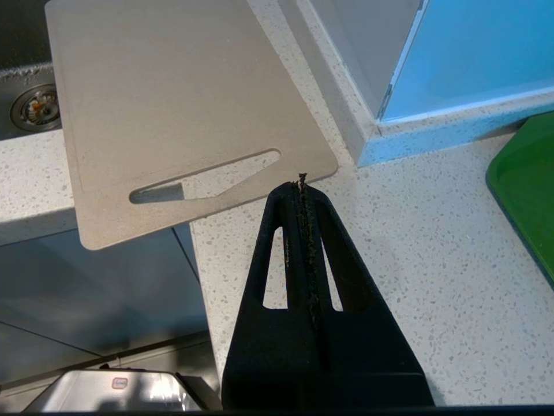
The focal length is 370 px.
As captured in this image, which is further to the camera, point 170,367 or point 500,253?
point 170,367

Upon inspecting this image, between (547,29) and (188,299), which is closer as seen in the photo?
(547,29)

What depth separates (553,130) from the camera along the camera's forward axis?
1.218 feet

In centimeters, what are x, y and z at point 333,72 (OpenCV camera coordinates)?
(5.6, -13.5, 36.9)

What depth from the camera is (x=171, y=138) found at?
1.237 ft

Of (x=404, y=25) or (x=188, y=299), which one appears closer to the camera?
(x=404, y=25)

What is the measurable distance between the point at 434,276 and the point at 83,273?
1.452 feet

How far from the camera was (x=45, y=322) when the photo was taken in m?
0.647

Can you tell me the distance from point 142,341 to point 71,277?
0.569 m

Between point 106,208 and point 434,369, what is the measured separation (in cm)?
31.0

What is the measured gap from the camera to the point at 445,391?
278 millimetres

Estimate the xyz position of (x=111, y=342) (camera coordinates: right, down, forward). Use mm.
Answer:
(-418, 340, 914)

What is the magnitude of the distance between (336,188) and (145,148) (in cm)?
19.5

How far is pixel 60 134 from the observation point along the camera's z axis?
1.258 feet

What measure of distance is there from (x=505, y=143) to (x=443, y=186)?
0.308ft

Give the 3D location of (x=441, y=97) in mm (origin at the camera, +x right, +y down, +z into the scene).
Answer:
(146, -99, 333)

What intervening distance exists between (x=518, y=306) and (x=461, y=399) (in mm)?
95

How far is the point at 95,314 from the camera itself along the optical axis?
68.6 cm

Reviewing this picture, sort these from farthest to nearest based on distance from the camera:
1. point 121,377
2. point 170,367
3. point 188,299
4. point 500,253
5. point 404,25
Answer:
1. point 170,367
2. point 121,377
3. point 188,299
4. point 500,253
5. point 404,25

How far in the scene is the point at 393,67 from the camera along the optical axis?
0.289 metres

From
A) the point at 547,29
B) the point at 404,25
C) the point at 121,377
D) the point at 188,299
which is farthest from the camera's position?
the point at 121,377

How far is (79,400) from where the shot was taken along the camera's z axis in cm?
82.3

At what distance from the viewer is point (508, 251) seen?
13.20 inches
